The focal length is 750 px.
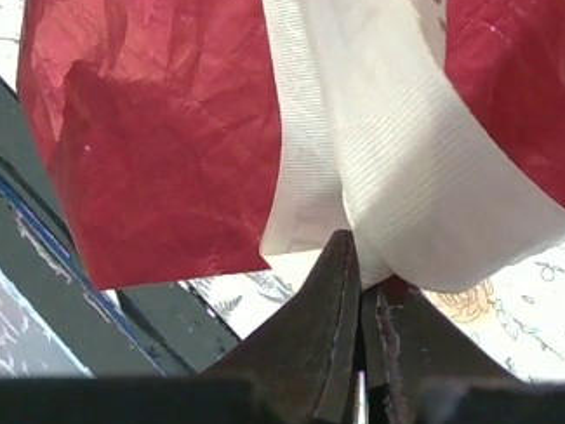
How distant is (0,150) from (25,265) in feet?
0.23

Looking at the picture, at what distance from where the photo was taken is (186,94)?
23.6 centimetres

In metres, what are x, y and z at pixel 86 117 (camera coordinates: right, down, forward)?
(-0.067, -0.034, 0.269)

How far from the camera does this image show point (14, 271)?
452 mm

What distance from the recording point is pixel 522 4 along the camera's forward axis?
0.583 ft

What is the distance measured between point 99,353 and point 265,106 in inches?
10.14

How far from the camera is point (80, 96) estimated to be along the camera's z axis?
269 mm

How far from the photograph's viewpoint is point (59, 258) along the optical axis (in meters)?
0.41

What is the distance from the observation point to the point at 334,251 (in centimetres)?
12.6

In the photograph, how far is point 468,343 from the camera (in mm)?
87

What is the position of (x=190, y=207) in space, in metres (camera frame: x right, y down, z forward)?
(-0.028, -0.002, 0.243)

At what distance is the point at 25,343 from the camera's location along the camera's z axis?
48.4 cm

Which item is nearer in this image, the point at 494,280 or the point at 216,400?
the point at 216,400

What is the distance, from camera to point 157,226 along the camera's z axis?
0.25 metres

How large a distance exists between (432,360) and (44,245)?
0.37 meters

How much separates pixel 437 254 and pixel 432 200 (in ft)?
0.04

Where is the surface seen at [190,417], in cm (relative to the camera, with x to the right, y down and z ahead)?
(-0.4, 0.9, 3.4)

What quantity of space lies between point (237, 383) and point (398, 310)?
65mm

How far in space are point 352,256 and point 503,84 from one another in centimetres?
8.8
